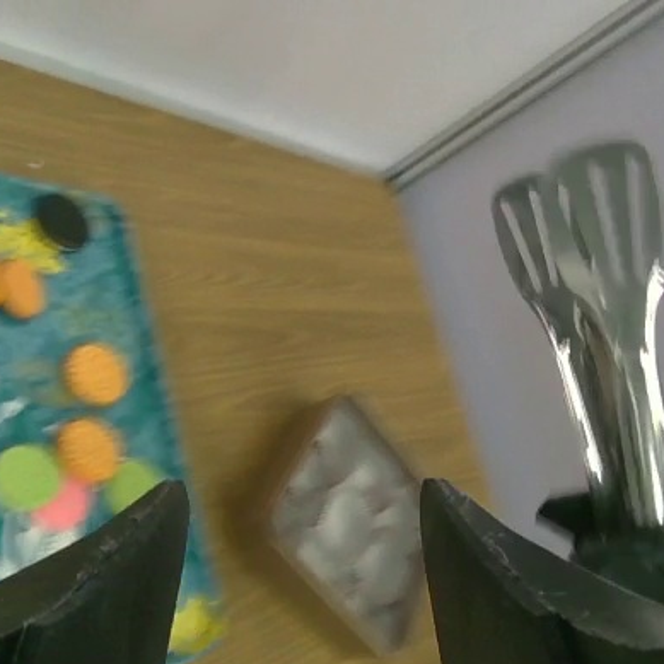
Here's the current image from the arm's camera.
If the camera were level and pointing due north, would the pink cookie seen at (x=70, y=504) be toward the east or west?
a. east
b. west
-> b. west
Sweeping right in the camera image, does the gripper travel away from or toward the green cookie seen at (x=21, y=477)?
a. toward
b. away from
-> b. away from
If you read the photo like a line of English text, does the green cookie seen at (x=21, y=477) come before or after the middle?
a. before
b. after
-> a. before
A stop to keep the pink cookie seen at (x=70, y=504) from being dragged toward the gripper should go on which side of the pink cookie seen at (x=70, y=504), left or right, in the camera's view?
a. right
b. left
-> a. right
